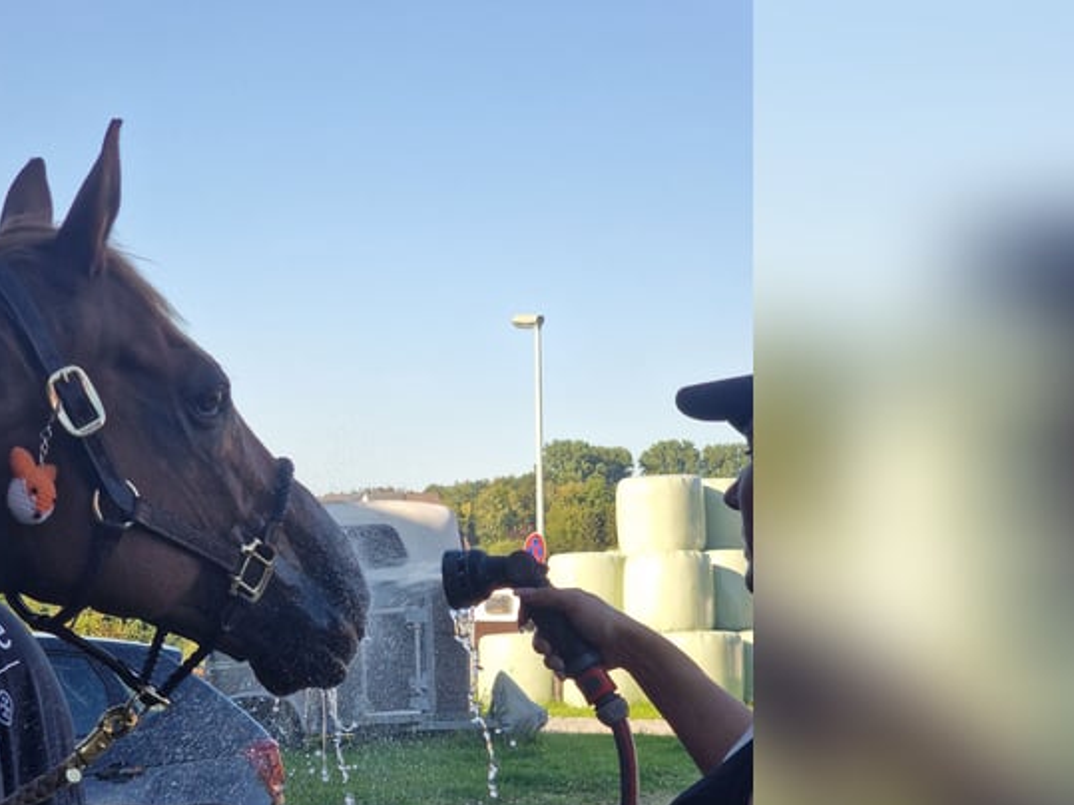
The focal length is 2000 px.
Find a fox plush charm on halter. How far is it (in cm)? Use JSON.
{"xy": [40, 471], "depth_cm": 250.0}
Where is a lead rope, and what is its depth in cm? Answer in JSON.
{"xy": [32, 788], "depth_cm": 253.9}
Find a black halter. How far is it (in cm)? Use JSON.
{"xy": [126, 501], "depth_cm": 254.0}
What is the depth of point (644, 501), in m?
2.548
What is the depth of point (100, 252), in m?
2.524
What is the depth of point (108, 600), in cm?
257.0
